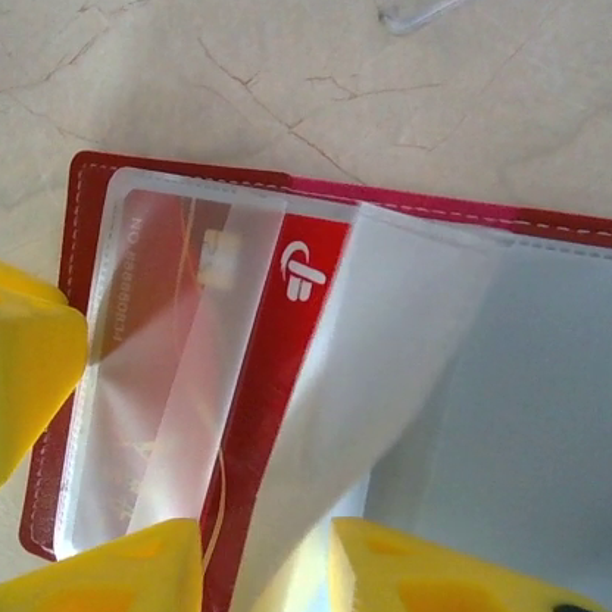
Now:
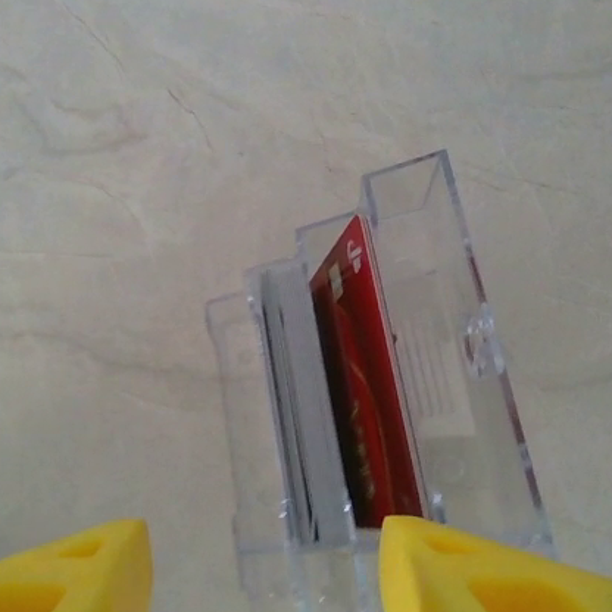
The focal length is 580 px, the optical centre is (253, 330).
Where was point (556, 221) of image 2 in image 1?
out of view
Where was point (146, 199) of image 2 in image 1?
out of view
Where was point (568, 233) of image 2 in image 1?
out of view
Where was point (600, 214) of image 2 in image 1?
out of view
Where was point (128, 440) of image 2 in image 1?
out of view
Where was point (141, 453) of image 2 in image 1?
out of view
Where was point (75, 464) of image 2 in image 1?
out of view
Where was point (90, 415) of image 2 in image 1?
out of view
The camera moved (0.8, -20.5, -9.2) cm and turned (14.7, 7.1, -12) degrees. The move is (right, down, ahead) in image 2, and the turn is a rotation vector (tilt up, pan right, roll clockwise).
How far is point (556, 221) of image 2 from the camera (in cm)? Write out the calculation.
Same point in image 1: out of view, so can't triangulate
Estimated depth: about 23.6 cm
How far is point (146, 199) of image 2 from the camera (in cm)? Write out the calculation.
Same point in image 1: out of view, so can't triangulate
Estimated depth: about 29.8 cm
